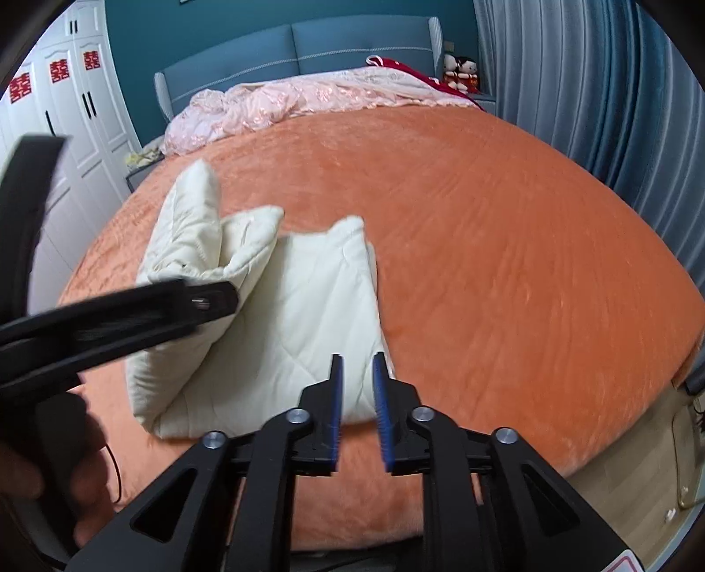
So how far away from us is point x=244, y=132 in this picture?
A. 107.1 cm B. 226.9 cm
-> A.
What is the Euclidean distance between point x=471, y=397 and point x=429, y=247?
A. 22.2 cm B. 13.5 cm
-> A.
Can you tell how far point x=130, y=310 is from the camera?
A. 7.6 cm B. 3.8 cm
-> A.
